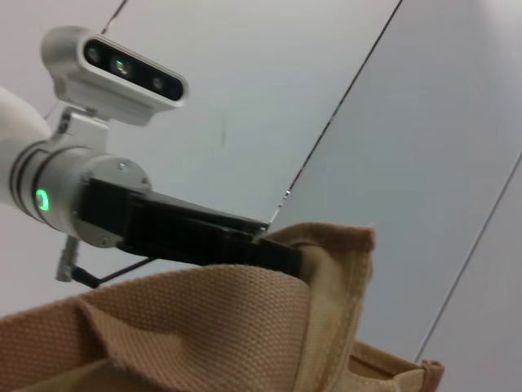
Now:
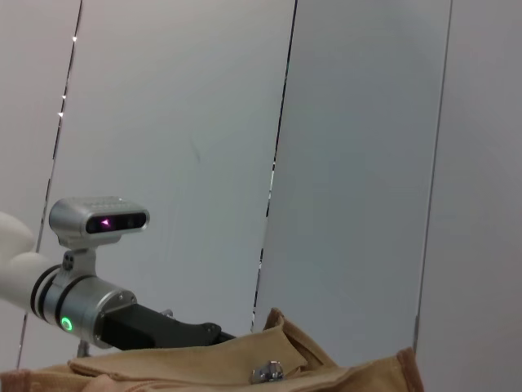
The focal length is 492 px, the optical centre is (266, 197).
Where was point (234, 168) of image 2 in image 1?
[253, 167]
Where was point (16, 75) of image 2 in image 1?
out of view
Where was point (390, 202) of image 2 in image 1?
[406, 267]
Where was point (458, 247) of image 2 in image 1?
[468, 345]
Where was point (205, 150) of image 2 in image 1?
[232, 136]
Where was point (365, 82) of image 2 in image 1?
[428, 134]
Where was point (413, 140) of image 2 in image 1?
[459, 212]
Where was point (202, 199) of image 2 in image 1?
[208, 185]
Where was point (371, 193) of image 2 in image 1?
[389, 249]
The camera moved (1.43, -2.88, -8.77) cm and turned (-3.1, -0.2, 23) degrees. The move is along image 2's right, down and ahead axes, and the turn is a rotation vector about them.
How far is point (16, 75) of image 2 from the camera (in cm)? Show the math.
In image 1: out of view, so can't triangulate
Depth by eye: about 77.0 cm
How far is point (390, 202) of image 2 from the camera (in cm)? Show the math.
In image 1: (406, 267)
Lens distortion: small
Corrected for the turn = (406, 267) rotated by (3.1, 0.2, -23) degrees = (418, 180)
Disparity in x = 418 - 390 = 28 px
Pixels from centre = 418 - 266 = 152 px
Depth = (focal length * move right - pixels from centre * move ahead) / disparity = (492 * 1.43 - 152 * (-8.77)) / 28 = (703.56 - (-1333.04)) / 28 = 2036.6 / 28 = 72.7 cm
